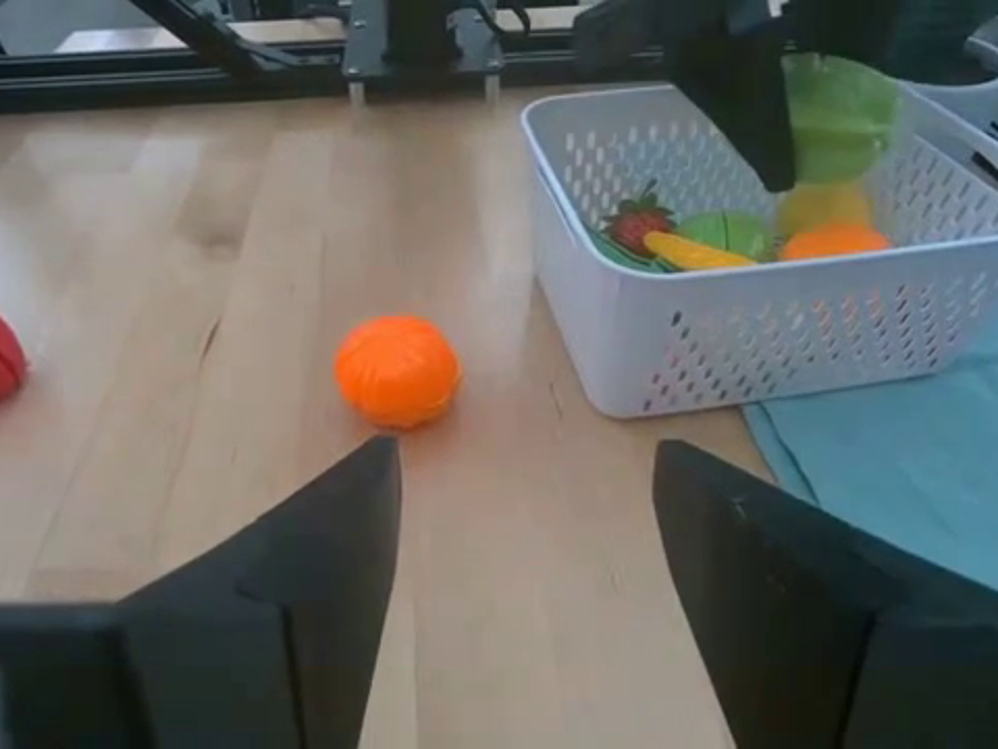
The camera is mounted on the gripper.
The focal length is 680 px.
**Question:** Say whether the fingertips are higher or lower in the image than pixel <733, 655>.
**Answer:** Higher.

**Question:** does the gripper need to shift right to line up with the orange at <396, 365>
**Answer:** No.

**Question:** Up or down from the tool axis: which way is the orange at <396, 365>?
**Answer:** Down.

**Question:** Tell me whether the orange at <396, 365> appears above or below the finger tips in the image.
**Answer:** Above.

